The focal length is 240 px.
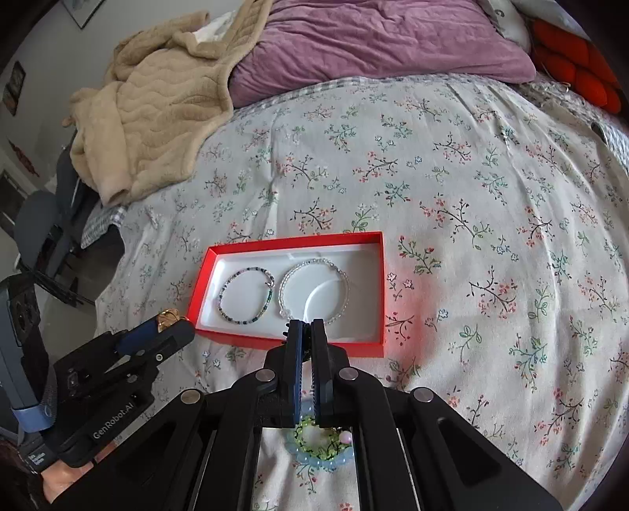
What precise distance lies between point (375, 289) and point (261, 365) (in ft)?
0.430

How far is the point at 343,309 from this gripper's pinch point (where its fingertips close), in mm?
68

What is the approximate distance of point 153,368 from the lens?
118 millimetres

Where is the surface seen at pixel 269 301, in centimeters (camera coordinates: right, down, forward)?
(-3.5, 3.3, 21.6)

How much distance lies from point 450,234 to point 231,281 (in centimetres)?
23.2

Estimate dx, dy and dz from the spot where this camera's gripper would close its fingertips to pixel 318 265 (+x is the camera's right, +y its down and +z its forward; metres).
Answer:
(0.009, -0.037, 0.088)

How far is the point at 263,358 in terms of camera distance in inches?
8.85

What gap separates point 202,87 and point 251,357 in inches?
23.39

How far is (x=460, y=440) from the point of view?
0.147 feet

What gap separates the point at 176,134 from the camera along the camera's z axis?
0.507 m

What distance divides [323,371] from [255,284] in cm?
16.1

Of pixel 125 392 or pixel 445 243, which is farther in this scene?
pixel 445 243

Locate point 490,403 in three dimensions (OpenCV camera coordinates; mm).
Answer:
(149, 113, 130)

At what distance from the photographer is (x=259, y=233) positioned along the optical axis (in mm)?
304

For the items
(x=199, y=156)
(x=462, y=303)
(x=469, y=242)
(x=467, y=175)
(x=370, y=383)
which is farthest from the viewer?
(x=199, y=156)

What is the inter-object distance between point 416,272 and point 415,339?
6.5cm

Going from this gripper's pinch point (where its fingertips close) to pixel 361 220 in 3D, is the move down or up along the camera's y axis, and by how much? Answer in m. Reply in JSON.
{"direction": "up", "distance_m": 0.087}

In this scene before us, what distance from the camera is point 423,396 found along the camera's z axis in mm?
64

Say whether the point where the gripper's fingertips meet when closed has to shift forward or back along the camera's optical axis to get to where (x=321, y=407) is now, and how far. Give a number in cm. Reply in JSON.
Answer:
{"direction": "back", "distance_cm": 6.2}

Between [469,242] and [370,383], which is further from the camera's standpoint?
[469,242]

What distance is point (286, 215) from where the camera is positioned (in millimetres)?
303

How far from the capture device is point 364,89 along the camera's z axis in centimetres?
34.2

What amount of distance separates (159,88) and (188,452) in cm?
89.4

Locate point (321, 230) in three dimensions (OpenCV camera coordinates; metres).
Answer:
(0.016, -0.040, 0.277)

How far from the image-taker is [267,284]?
0.220 m

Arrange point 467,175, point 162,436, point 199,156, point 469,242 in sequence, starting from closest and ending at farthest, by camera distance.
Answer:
point 162,436 → point 469,242 → point 467,175 → point 199,156

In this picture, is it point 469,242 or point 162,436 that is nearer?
point 162,436
